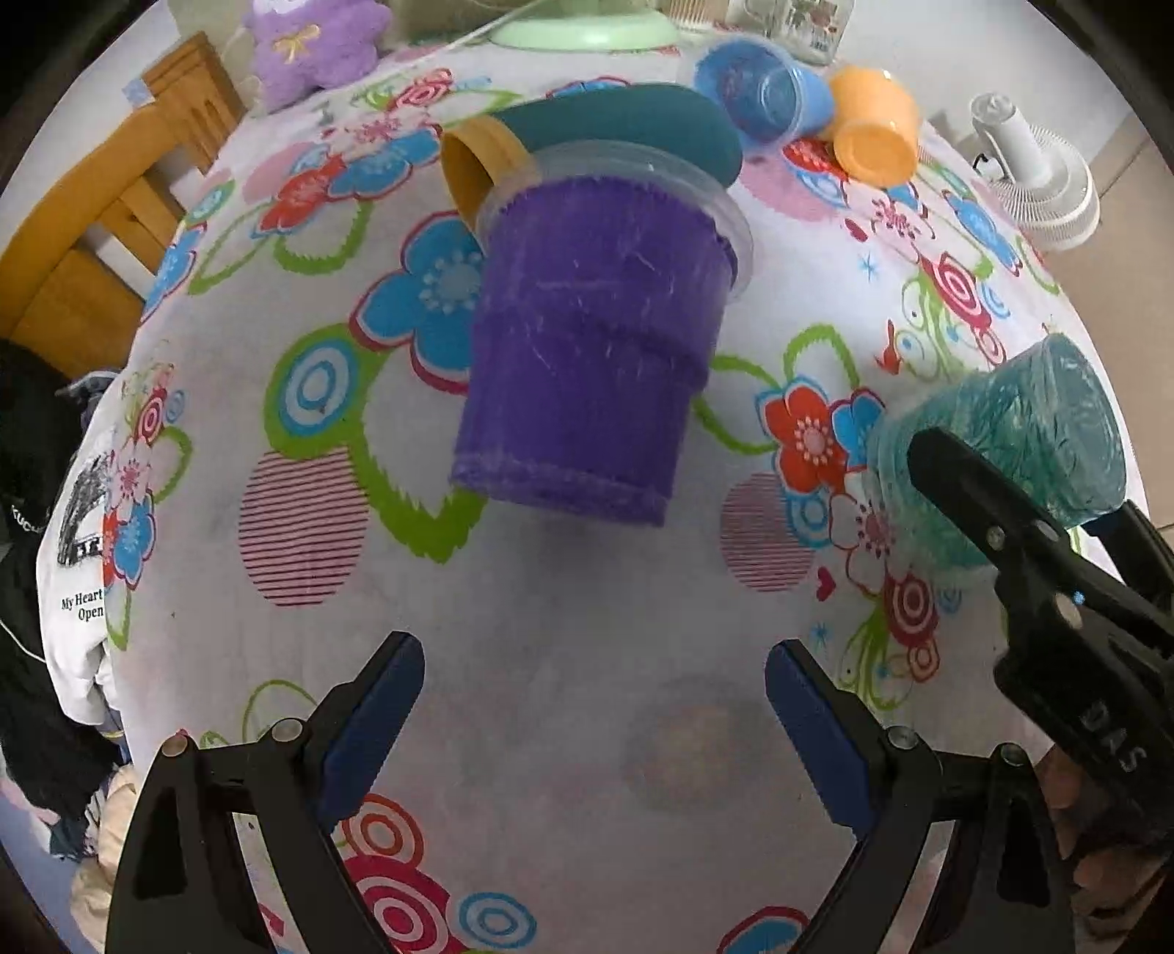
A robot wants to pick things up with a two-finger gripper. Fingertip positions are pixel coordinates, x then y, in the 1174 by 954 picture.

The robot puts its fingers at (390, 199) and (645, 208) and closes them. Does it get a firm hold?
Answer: No

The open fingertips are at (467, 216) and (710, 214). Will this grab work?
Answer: No

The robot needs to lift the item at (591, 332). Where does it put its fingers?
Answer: [[445, 284], [768, 329]]

